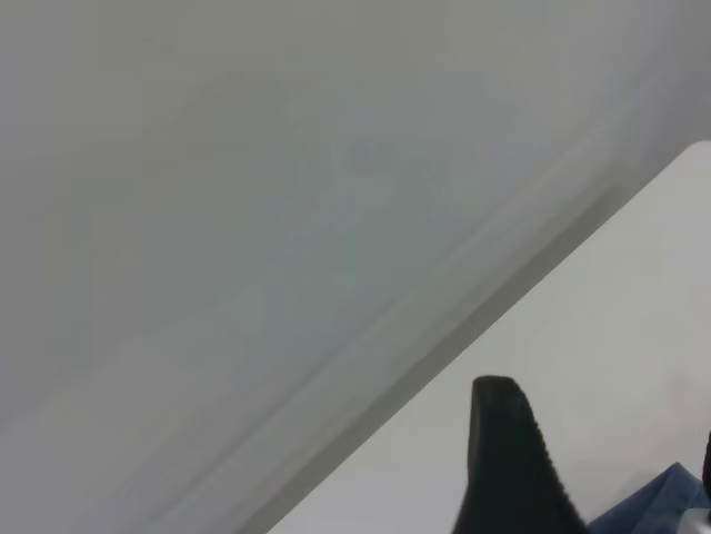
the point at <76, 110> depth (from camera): 32.5 centimeters.
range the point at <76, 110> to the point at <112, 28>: 4.3 centimeters.
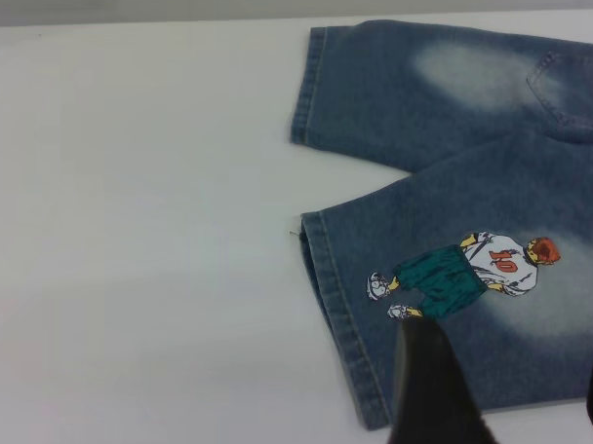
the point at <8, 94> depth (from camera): 62.1 centimeters.
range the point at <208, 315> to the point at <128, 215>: 12.8 centimeters.
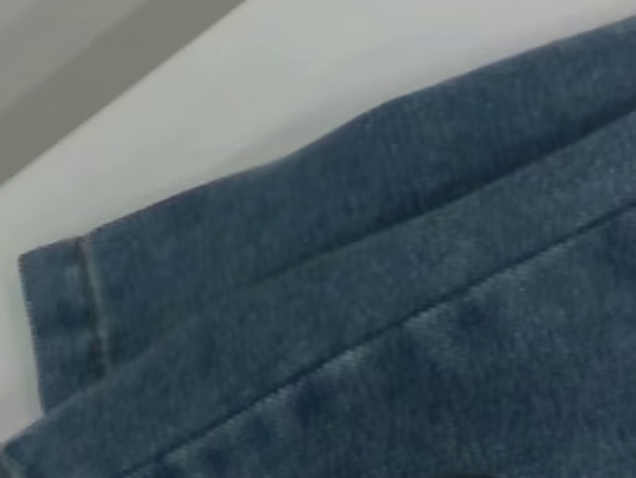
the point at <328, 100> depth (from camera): 29.3 centimeters.
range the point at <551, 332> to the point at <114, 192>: 10.6 centimeters.
